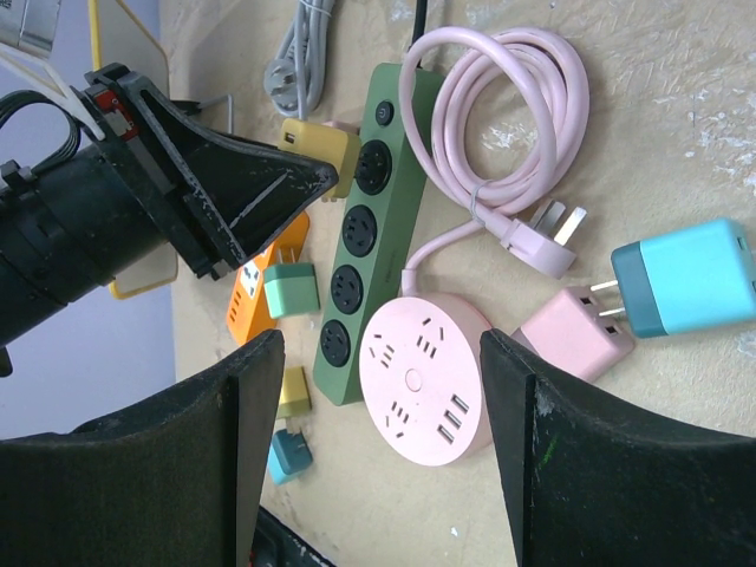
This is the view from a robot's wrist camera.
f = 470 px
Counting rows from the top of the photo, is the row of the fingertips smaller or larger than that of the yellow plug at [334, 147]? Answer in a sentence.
The row number is larger for the fingertips.
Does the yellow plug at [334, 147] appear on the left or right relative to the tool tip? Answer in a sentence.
Relative to the gripper, the yellow plug at [334, 147] is on the left.
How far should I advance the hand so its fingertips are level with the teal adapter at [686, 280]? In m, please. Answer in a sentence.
The forward offset of the teal adapter at [686, 280] from the gripper's fingertips along the gripper's axis is 0.035 metres.
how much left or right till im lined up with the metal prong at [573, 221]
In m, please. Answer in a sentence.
Taken left-right from the claw, the metal prong at [573, 221] is located 0.094 metres right.
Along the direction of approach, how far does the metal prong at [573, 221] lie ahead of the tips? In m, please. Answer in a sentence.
Counting only the direction the gripper points, the metal prong at [573, 221] is ahead of the jaw tips by 0.087 metres.
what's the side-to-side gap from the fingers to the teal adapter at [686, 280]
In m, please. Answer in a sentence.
To line the gripper up with the teal adapter at [686, 280], it needs to move 0.120 metres right.
